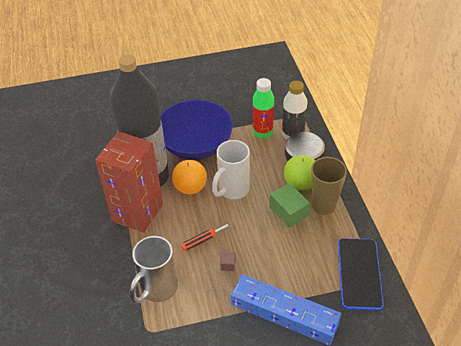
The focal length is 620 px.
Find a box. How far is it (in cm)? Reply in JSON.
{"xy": [130, 181], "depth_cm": 112.9}
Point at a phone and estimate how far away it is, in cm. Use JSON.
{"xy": [359, 274], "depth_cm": 115.8}
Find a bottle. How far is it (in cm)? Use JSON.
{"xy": [263, 109], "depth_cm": 134.9}
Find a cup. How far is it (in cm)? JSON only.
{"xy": [325, 190], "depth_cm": 119.6}
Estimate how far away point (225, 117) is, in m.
1.392
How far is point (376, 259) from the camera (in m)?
1.180
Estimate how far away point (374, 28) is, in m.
3.144
